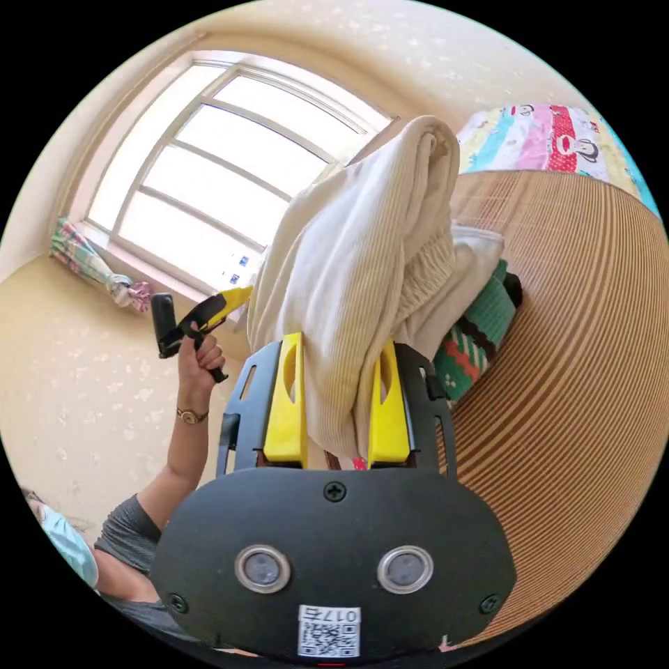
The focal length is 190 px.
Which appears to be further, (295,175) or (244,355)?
(244,355)

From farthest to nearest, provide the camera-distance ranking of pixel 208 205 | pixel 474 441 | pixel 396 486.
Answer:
pixel 208 205, pixel 474 441, pixel 396 486

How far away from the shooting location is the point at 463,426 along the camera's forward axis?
221 millimetres

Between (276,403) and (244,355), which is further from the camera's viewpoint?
(244,355)

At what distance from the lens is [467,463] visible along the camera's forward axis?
0.191m

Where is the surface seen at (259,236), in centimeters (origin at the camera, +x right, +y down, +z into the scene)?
(-54.0, -74.1, 120.4)

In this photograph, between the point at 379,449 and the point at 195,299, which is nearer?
the point at 379,449

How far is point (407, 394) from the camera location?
79 millimetres

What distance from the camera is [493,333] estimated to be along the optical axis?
19.1 cm

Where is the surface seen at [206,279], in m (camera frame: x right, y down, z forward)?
(-0.957, -0.463, 1.219)

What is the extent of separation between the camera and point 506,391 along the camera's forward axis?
0.629 feet

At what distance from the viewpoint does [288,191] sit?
1.104 m

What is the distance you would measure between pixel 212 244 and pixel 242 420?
1.547 metres

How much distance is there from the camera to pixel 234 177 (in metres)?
0.969

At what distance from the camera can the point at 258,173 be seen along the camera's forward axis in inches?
39.41

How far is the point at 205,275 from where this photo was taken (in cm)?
120.9

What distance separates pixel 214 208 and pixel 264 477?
1.638 metres

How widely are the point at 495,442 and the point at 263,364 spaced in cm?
27.5

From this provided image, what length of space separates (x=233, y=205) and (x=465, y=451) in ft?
5.446

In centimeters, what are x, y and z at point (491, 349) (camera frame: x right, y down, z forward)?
(18.4, 0.9, 18.8)

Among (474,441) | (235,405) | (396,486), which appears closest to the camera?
(396,486)

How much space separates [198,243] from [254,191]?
0.547 m

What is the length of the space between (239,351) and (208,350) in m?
1.280
